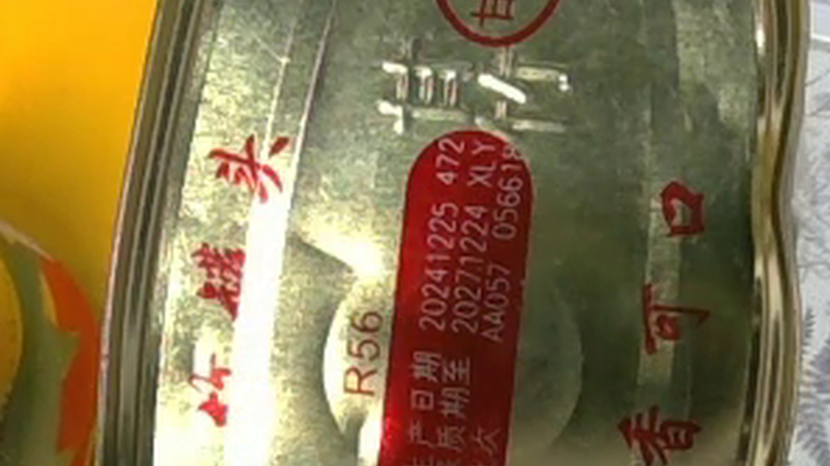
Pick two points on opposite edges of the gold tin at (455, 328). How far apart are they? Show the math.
Actual size: about 6.7 cm
Edges: (109, 304), (795, 352)
Apparent size = sqrt((795 - 109)^2 + (352 - 304)^2) = 688 px
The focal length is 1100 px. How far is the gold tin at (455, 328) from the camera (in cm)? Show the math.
Distance from the camera = focal length * actual size / apparent size = 1100 * 6.7 / 688 = 10.7 cm
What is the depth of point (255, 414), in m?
0.11
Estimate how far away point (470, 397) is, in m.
0.11
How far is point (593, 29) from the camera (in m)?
0.11
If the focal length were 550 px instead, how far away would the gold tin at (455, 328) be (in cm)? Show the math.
Distance from the camera = focal length * actual size / apparent size = 550 * 6.7 / 688 = 5.4 cm
